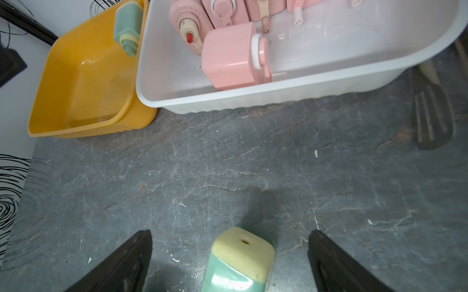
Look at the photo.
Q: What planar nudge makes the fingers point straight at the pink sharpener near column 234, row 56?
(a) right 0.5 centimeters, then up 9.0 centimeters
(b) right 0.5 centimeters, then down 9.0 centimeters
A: a
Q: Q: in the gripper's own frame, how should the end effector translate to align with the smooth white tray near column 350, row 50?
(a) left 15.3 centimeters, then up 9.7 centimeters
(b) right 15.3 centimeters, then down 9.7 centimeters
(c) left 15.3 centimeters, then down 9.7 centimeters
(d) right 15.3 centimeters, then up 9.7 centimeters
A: d
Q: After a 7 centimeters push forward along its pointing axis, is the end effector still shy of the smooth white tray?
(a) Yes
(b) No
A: a
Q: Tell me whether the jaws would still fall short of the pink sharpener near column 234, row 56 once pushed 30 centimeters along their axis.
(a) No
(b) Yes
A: a
